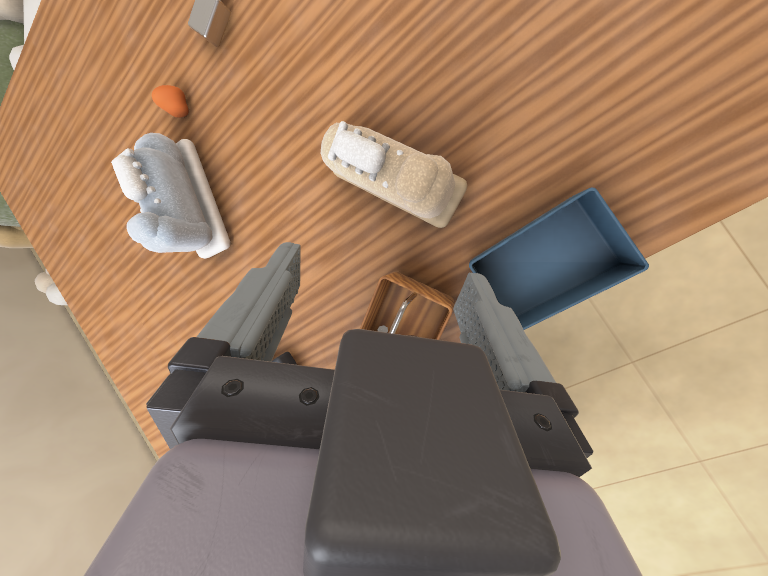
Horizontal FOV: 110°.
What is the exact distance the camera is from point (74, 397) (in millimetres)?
1665

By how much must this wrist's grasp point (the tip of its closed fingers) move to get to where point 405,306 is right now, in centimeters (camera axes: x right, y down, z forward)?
(2.1, 2.3, 9.6)

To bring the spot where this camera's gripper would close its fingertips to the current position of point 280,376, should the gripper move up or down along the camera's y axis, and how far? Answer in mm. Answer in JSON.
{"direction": "down", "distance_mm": 28}

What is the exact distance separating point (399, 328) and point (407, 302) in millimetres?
119

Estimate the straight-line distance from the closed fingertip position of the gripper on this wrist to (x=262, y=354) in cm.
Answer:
7.7

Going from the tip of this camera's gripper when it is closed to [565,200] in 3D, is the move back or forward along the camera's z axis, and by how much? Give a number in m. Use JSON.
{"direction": "forward", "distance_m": 0.126}

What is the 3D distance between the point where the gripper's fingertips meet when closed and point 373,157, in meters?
0.147

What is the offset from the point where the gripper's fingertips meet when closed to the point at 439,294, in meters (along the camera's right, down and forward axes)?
(0.068, 0.013, 0.168)

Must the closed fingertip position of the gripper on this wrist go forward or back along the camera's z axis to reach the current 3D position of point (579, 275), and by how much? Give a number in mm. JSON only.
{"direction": "forward", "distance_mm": 136}

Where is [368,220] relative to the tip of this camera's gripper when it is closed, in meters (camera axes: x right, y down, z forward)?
(-0.020, -0.085, 0.203)

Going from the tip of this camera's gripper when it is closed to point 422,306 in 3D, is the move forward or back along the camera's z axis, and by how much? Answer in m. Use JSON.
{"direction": "forward", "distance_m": 0.196}

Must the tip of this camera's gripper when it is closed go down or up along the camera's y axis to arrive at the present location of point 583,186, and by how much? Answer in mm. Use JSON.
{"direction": "up", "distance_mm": 101}

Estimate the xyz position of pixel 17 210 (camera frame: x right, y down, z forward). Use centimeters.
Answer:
(-83.4, -17.6, 61.2)

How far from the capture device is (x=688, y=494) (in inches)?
35.40

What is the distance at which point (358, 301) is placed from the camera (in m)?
0.385

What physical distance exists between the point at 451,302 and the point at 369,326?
0.377 ft

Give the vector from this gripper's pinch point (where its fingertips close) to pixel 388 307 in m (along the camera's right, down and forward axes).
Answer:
(0.007, 0.032, 0.211)

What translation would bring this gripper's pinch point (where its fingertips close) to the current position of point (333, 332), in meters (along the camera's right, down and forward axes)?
(-0.076, 0.073, 0.247)

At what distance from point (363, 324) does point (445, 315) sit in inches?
4.16

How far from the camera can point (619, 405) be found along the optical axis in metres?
0.920
